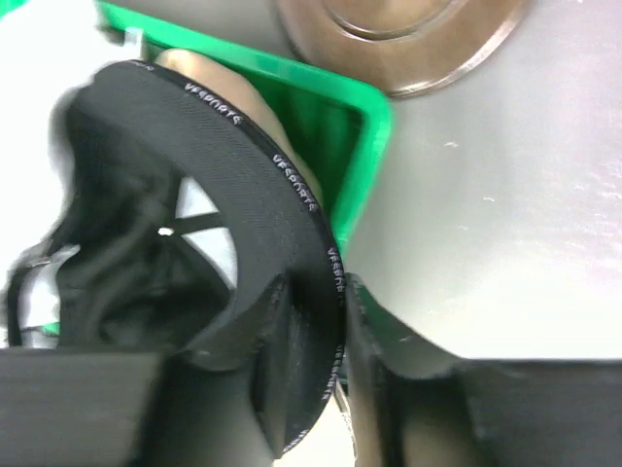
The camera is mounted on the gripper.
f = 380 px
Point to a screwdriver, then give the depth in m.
This image doesn't seem to have a screwdriver in it.
